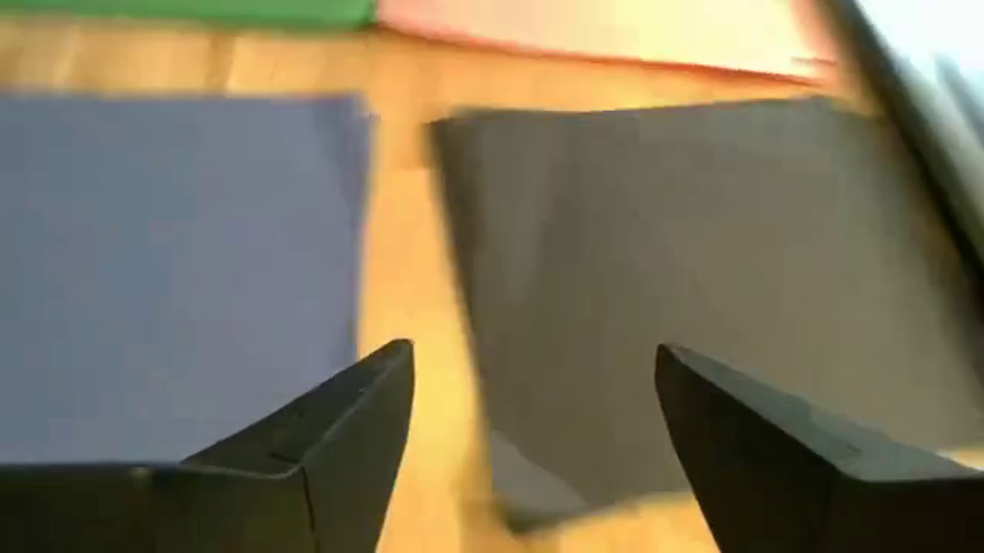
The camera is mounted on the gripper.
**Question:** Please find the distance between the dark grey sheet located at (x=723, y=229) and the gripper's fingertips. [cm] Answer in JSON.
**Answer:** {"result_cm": 24.2}

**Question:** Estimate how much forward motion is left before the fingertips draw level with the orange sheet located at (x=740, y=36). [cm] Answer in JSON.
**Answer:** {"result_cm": 34.0}

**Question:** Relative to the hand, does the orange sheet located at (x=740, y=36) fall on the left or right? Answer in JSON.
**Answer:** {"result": "right"}

